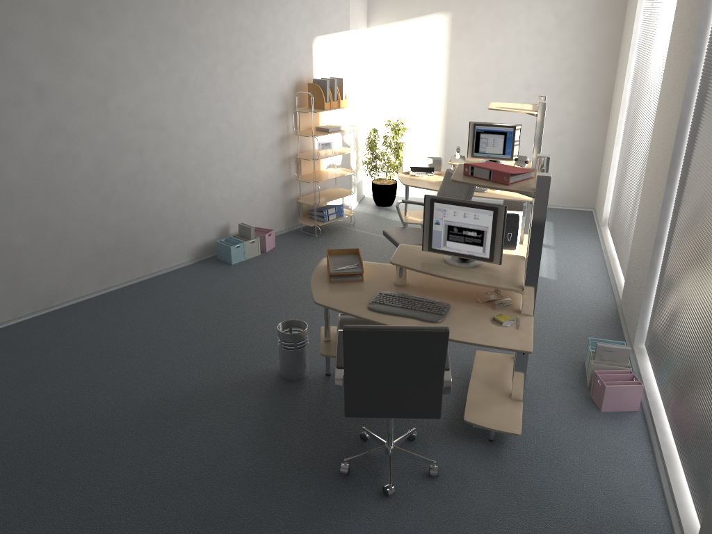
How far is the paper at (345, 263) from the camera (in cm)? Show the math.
Endpoints: (329, 264), (360, 263)
Real size ≈ 21.5 cm
Apparent size = √((360 − 329)² + (264 − 263)²) = 31 px
Focal length ≈ 620 px
Distance from the camera = focal length × real size / apparent size = 620 × 21.5 / 31 = 430.0 cm
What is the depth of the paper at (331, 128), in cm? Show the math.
Endpoints: (314, 129), (345, 128)
Real size ≈ 33.6 cm
Apparent size = √((345 − 314)² + (129 − 128)²) = 31 px
Distance from the camera = focal length × real size / apparent size = 620 × 33.6 / 31 = 672.0 cm
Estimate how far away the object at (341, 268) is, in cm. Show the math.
Endpoints: (329, 275), (363, 275)
Real size ≈ 22.9 cm
Apparent size = 363 − 329 = 34 px
Distance from the camera = focal length × real size / apparent size = 620 × 22.9 / 34 = 417.6 cm
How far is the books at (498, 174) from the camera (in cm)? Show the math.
Endpoints: (463, 164), (531, 176)
Real size ≈ 40.1 cm
Apparent size = √((531 − 463)² + (176 − 164)²) = 69 px
Distance from the camera = focal length × real size / apparent size = 620 × 40.1 / 69 = 360.3 cm
